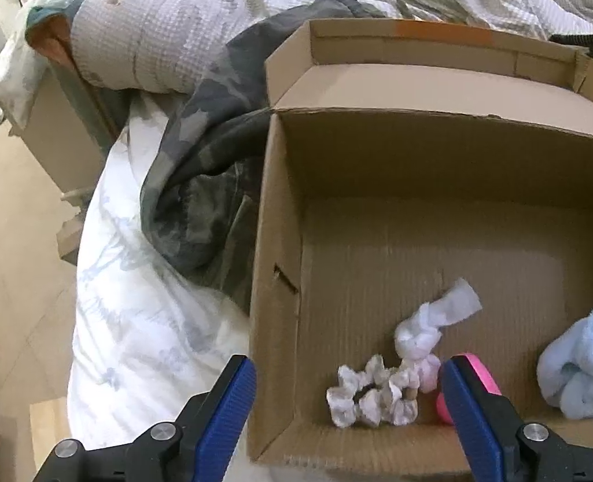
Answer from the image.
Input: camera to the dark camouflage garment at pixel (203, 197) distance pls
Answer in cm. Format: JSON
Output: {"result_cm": 28.3}
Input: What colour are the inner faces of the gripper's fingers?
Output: Dark blue
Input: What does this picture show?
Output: A gripper with two fingers is held over an open cardboard box containing a few small items, including a pale scrunchie, with bedding and a camouflage garment around it.
